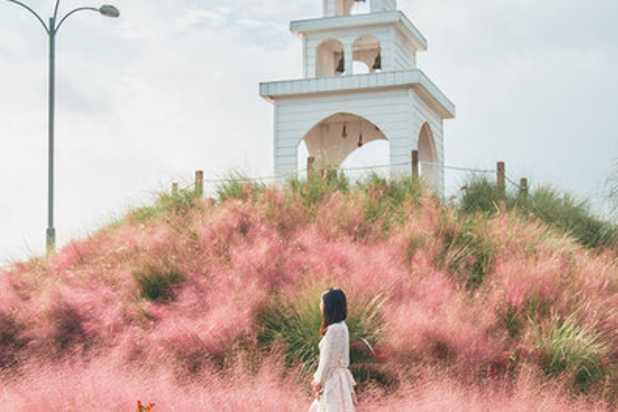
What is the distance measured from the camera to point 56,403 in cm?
890

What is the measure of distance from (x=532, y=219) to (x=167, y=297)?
641 centimetres

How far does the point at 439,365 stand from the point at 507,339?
3.70 ft

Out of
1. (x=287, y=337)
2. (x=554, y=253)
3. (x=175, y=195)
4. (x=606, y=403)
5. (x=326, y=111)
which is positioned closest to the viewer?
(x=606, y=403)

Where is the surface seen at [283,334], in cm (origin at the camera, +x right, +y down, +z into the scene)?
(-31, 159, 1206)

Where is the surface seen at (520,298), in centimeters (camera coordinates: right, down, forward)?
(269, 119, 1241)

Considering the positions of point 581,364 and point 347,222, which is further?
point 347,222

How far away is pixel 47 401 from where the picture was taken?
29.4 feet

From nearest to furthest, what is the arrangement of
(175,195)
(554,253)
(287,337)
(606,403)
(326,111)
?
(606,403) → (287,337) → (554,253) → (175,195) → (326,111)

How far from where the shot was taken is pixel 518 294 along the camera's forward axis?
12510 millimetres

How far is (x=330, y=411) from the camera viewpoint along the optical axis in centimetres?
938

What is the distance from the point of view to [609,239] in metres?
16.1

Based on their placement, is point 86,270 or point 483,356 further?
point 86,270

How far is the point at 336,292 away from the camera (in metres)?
9.67

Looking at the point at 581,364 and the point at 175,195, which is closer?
the point at 581,364

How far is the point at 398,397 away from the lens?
10244 mm

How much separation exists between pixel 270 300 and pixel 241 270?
1.28 m

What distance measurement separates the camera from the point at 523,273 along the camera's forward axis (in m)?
13.0

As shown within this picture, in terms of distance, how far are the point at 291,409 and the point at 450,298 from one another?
12.5 feet

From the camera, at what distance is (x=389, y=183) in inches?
703

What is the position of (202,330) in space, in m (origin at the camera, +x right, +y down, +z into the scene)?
(-1.31, 1.53, 12.06)

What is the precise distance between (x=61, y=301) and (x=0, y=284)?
1.88 m

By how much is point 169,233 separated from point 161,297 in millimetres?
2060
